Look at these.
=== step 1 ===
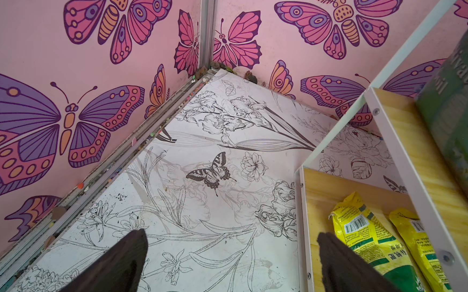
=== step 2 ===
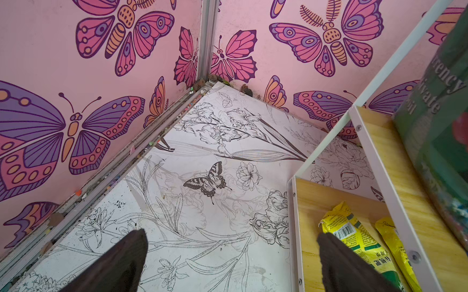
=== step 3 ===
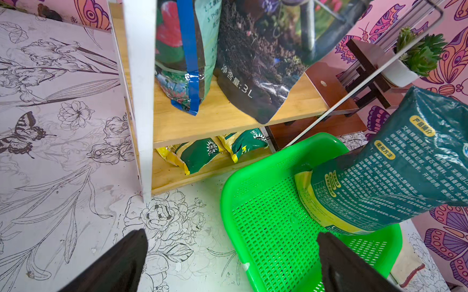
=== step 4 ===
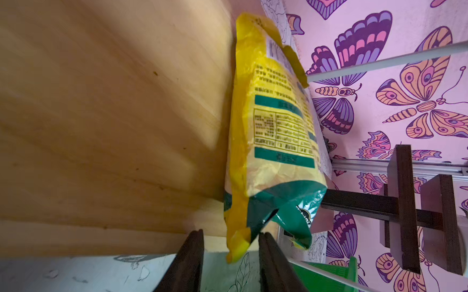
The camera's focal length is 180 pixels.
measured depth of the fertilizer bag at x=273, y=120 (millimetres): 107
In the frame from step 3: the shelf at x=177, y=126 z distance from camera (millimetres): 181
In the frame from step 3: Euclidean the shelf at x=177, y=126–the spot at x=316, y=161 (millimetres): 411
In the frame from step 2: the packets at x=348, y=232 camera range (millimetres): 278
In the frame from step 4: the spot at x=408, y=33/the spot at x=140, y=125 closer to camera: spot at x=140, y=125
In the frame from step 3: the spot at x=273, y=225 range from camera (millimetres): 398
